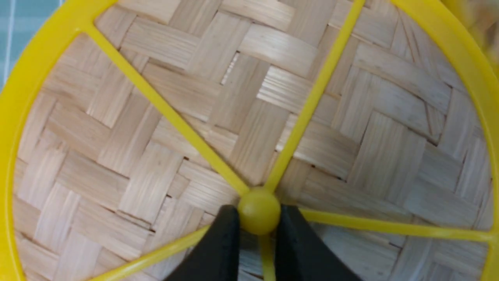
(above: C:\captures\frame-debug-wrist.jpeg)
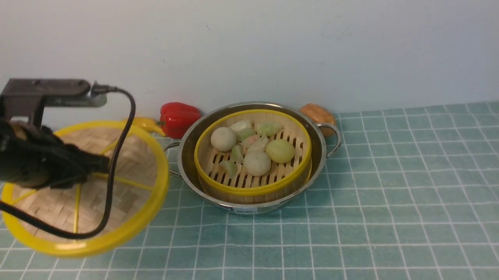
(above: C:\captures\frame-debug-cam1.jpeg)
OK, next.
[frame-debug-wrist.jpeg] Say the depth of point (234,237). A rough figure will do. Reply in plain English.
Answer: It's about 4 inches away.
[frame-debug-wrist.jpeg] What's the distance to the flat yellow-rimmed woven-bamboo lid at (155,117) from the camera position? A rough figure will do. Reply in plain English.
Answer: The depth is 5 inches.
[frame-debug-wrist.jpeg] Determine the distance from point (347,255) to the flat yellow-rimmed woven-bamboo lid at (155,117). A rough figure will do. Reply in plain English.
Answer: Approximately 3 inches.
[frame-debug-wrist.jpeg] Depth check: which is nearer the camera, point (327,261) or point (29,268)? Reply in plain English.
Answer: point (327,261)
